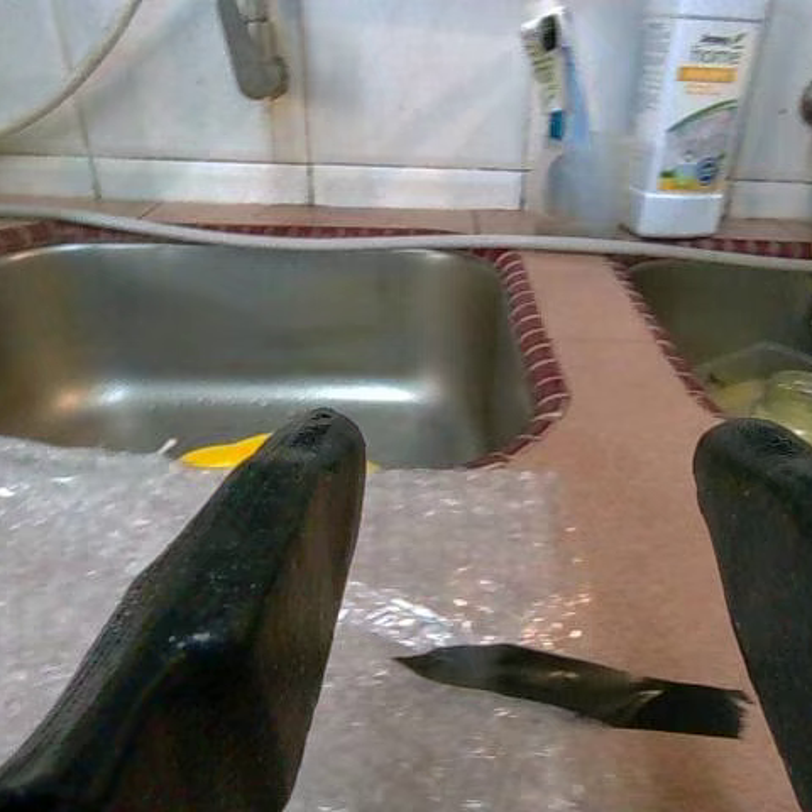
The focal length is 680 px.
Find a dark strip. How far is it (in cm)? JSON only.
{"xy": [577, 685], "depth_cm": 18.5}
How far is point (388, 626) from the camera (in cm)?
19.0
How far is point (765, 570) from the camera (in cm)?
8.1
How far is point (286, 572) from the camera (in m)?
0.065
